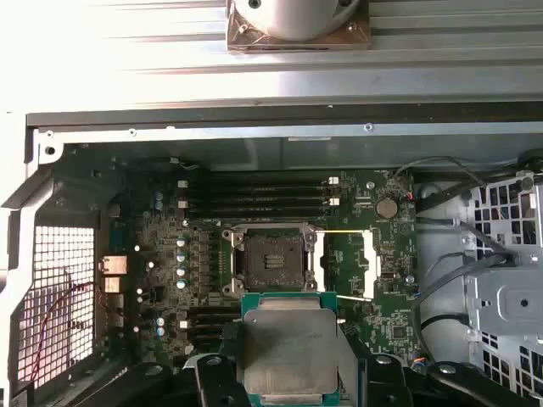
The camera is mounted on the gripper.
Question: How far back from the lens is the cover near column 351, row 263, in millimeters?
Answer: Estimated at 335 mm.

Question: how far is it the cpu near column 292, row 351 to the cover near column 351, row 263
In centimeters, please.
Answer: About 19.2 cm.

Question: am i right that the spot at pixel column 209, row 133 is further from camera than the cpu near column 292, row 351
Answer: yes

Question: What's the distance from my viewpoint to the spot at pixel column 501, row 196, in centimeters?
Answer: 30.0 cm.

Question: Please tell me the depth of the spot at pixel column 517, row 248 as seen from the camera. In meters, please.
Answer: It's about 0.279 m away.

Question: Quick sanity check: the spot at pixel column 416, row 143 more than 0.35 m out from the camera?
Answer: no

